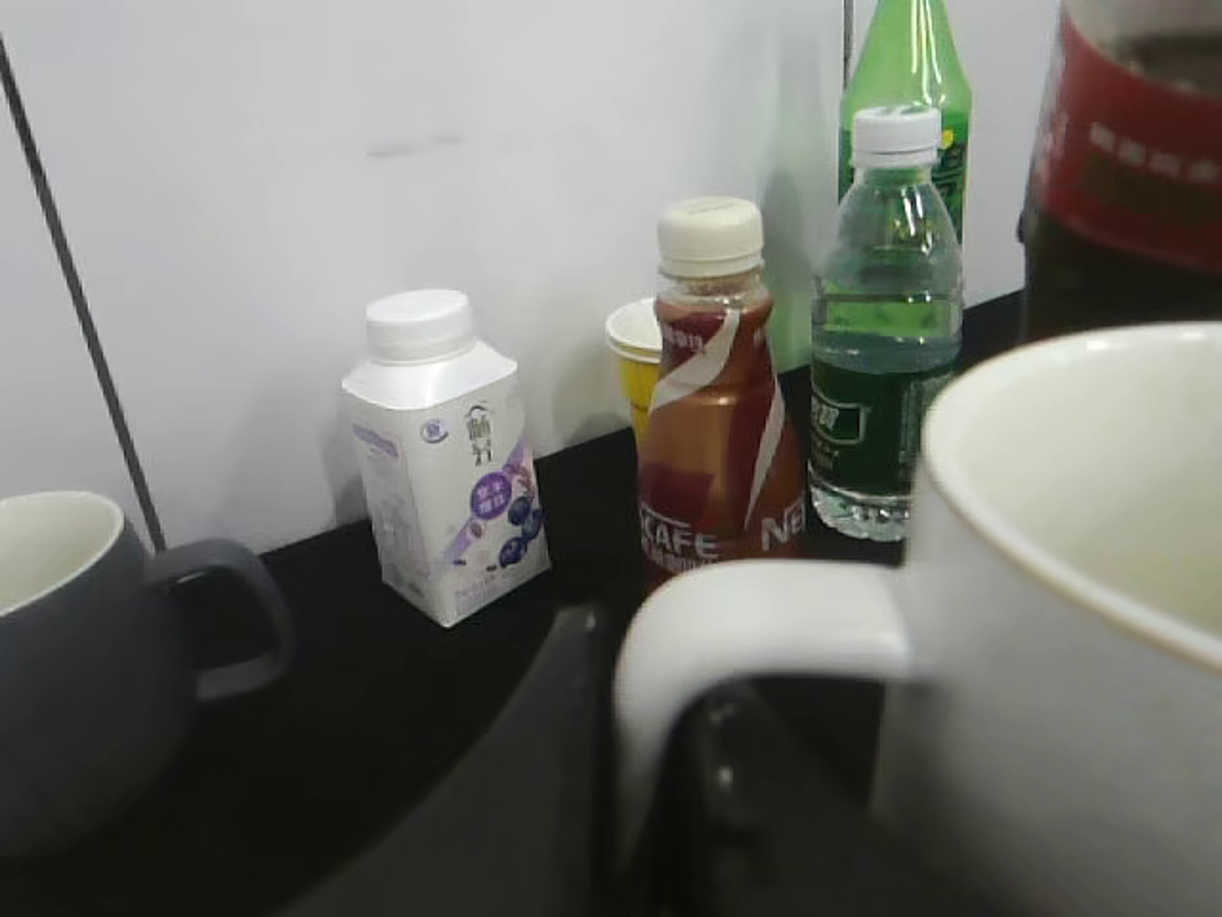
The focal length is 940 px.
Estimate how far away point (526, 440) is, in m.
0.366
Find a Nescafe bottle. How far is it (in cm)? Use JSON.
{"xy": [716, 402], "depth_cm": 28.7}
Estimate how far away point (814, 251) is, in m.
0.539
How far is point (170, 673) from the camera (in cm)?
29.6
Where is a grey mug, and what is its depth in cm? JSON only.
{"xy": [105, 652], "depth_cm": 27.3}
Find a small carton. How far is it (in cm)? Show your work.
Position in the image: (443, 465)
Edges: (407, 291), (481, 609)
Apparent span = √((481 - 407)² + (609 - 291)²) = 326 px
Physical span ≈ 12.5 cm
Distance from the camera = focal length × physical span / apparent span = 940 × 12.5 / 326 = 36.0 cm
